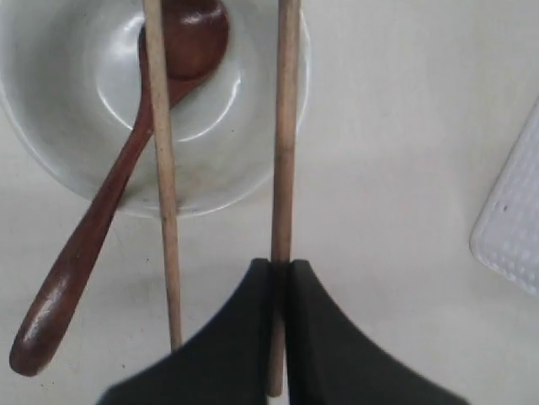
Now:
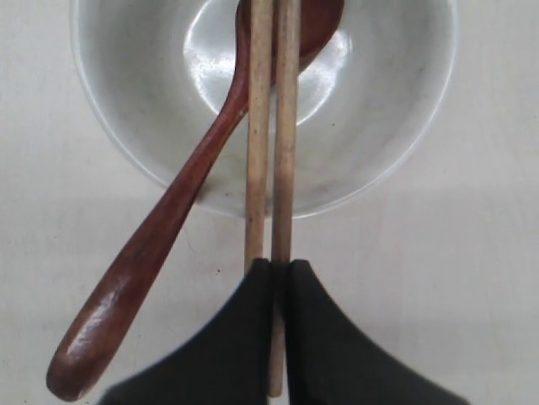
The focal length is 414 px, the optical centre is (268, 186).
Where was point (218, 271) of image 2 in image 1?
[147, 259]
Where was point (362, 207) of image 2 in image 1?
[263, 194]
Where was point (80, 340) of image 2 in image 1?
[34, 328]
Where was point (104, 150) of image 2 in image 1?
[30, 165]
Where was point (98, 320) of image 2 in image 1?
[47, 311]
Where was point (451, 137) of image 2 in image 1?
[329, 133]
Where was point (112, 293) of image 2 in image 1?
[56, 289]
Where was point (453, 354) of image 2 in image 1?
[343, 302]
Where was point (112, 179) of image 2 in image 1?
[40, 190]
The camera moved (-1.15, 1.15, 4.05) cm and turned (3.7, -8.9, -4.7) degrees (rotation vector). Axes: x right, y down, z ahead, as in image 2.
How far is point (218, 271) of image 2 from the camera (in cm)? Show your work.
In image 1: (147, 259)
Lens distortion: small
Without the rotation = (147, 259) rotated by (-3.7, 8.9, 4.7) degrees = (207, 277)
Shift in x = 207 - 218 = -11 px
Pixels from centre = 207 - 268 = -61 px
Depth = (focal length * move right - pixels from centre * move ahead) / shift = (414 * (-1.15) - (-61) * 4.05) / (-11) = (-476.1 - (-247.05)) / (-11) = -229.05 / (-11) = 20.8 cm
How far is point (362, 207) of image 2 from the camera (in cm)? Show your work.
In image 1: (263, 194)
Lens distortion: small
Without the rotation = (263, 194) rotated by (-3.7, 8.9, 4.7) degrees = (326, 223)
Shift in x = 326 - 362 = -36 px
Pixels from centre = 326 - 268 = 58 px
Depth = (focal length * move right - pixels from centre * move ahead) / shift = (414 * (-1.15) - 58 * 4.05) / (-36) = (-476.1 - 234.9) / (-36) = -711 / (-36) = 19.8 cm
